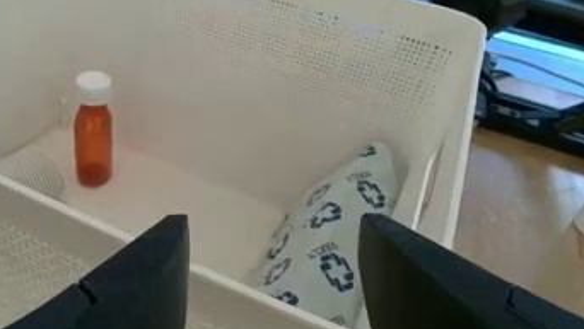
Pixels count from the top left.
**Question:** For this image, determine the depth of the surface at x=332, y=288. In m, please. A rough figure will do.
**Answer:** 0.33

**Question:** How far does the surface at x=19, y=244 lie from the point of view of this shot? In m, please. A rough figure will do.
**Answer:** 0.20

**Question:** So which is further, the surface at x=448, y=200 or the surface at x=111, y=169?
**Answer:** surface at x=111, y=169

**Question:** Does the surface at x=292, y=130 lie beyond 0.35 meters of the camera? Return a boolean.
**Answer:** True

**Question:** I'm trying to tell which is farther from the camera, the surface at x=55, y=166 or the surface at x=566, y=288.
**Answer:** surface at x=566, y=288

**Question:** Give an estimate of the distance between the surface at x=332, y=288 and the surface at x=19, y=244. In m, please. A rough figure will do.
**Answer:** 0.18

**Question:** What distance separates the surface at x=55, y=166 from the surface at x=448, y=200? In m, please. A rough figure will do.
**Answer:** 0.35

